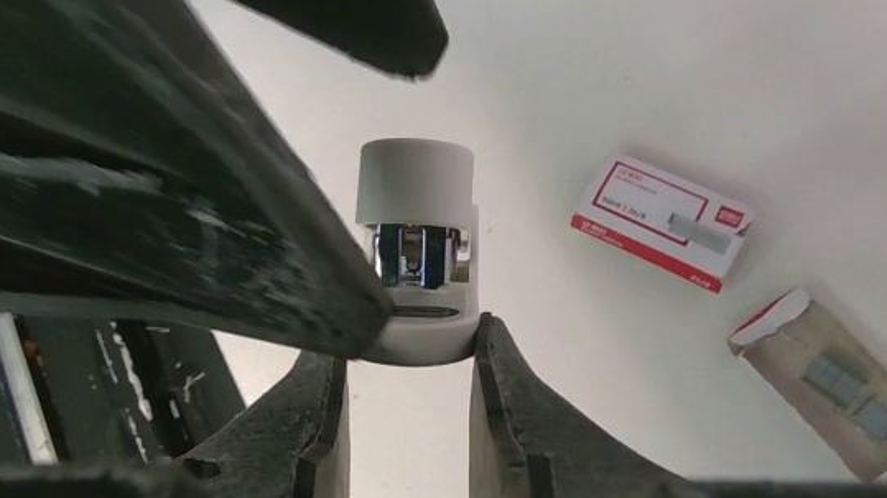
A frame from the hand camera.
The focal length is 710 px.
Operator: Determine the length of the red-and-white box at <654, 214>. Report lengths in millimeters.
Robot: 65 mm
